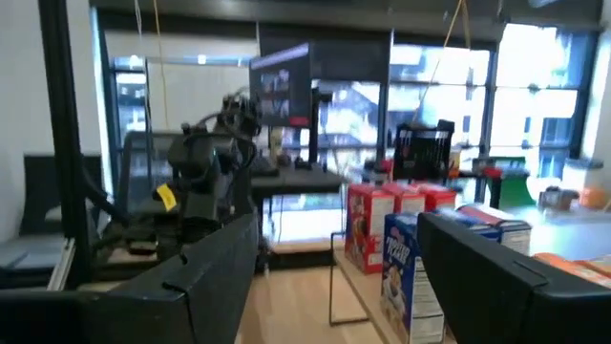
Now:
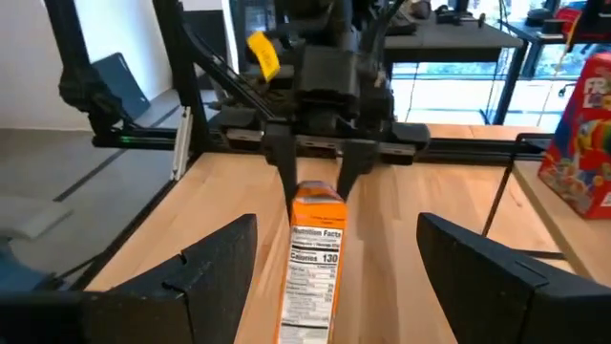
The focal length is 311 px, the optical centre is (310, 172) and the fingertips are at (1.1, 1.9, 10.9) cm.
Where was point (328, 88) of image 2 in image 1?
[201, 216]
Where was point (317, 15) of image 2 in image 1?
[199, 175]
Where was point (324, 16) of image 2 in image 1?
[203, 175]
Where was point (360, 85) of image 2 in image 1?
[219, 215]
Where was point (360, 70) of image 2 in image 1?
[219, 206]
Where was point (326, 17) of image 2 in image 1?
[204, 175]
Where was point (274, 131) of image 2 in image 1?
[166, 241]
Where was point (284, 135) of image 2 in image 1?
[173, 243]
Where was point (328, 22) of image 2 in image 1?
[205, 178]
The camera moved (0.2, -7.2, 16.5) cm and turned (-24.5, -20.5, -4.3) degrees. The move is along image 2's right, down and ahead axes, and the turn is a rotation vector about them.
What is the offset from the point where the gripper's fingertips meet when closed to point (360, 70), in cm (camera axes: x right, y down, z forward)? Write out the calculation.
Match in image 1: (219, 206)
Lens distortion: small, but there's too little parallax to triangulate reliably
Depth ≈ 22.5 cm
Right of the camera = (x − centre x) × depth ÷ focal length = (360 − 310) × 22.5 ÷ 311 = 3.6 cm
Down from the camera = (y − centre y) × depth ÷ focal length = (70 − 172) × 22.5 ÷ 311 = -7.4 cm
From the fingertips = (right, down, depth) − fingertips = (3.6, -7.4, 22.5) − (1.1, 1.9, 10.9) = (2.5, -9.3, 11.6) cm
Would the fingertips close on that exact spot? no
